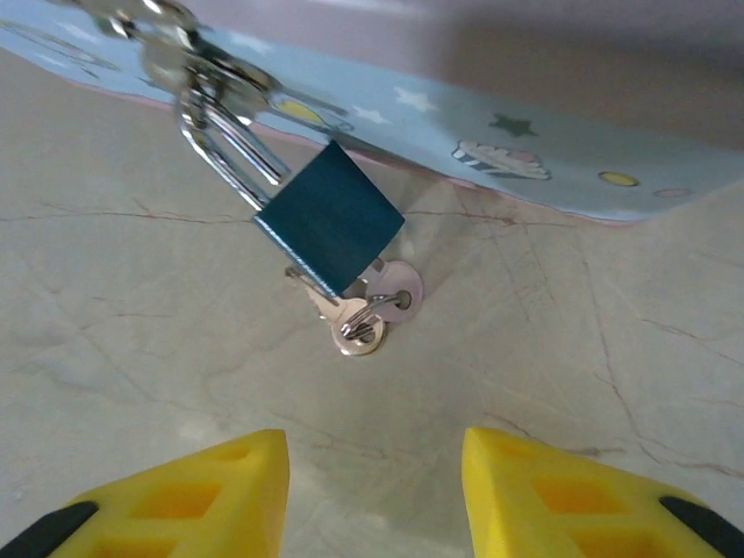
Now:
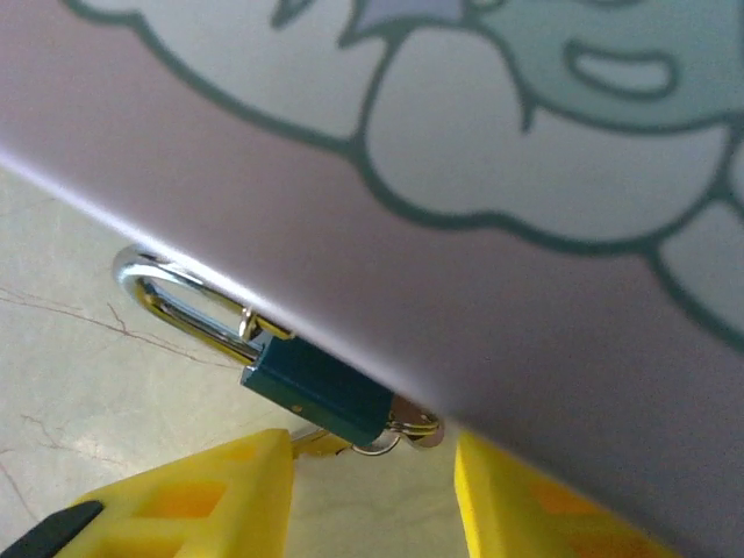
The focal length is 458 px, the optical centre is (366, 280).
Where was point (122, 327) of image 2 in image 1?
[147, 212]
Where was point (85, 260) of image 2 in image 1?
[110, 170]
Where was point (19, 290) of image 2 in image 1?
[71, 206]
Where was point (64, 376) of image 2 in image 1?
[115, 261]
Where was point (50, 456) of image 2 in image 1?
[119, 322]
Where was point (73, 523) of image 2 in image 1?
on the gripper
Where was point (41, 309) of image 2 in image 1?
[88, 216]
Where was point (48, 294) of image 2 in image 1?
[91, 203]
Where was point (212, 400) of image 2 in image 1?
[223, 250]
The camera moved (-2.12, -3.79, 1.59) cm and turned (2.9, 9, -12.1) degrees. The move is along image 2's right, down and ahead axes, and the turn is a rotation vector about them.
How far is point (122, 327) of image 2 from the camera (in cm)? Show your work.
Match in image 1: (147, 212)
Lens distortion: small
With the camera's turn undone = (147, 212) rotated by (-2.9, -9, 12.1) degrees = (73, 174)
Parallax in y = 174 - 327 = -153 px
Pixels from centre = 174 - 280 = -106 px
Depth = (focal length * move down - pixels from centre * move ahead) / parallax = (458 * (-3.79) - (-106) * 1.59) / (-153) = (-1735.82 - (-168.54)) / (-153) = -1567.28 / (-153) = 10.2 cm
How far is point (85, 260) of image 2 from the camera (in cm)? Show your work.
Match in image 1: (110, 170)
Lens distortion: small
With the camera's turn undone = (110, 170) rotated by (-2.9, -9, 12.1) degrees = (41, 121)
Parallax in y = 121 - 260 = -139 px
Pixels from centre = 121 - 280 = -159 px
Depth = (focal length * move down - pixels from centre * move ahead) / parallax = (458 * (-3.79) - (-159) * 1.59) / (-139) = (-1735.82 - (-252.81)) / (-139) = -1483.01 / (-139) = 10.7 cm
